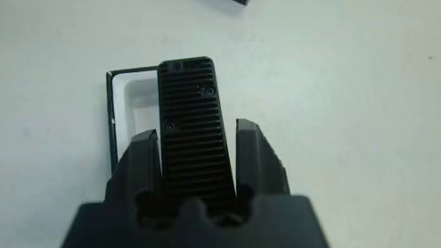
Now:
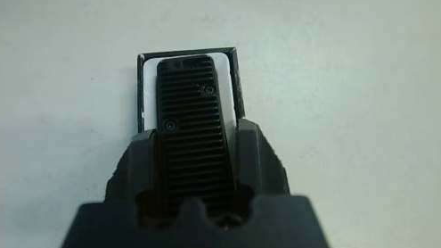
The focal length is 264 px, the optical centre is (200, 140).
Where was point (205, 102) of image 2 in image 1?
moved
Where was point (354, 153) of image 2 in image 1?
[294, 144]
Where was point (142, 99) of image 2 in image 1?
[112, 111]
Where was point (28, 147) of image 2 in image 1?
[12, 158]
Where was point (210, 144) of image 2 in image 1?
moved
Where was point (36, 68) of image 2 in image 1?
[17, 90]
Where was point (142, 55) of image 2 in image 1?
[110, 72]
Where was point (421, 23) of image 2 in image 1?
[346, 33]
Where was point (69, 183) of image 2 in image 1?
[49, 186]
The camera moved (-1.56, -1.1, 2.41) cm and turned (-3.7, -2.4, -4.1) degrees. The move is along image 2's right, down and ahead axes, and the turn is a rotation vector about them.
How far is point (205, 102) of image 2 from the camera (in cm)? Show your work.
Same point in image 1: it moved, so can't triangulate
Estimated depth: about 11.7 cm
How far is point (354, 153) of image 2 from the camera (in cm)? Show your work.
Same point in image 1: (294, 144)
Lens distortion: small
With the camera's turn undone = (294, 144) rotated by (3.7, 2.4, 4.1) degrees = (307, 134)
Disparity in x = 307 - 354 = -47 px
Pixels from centre = 307 - 200 = 107 px
Depth = (focal length * move right - pixels from centre * move ahead) / disparity = (264 * (-1.56) - 107 * 2.41) / (-47) = (-411.84 - 257.87) / (-47) = -669.71 / (-47) = 14.2 cm
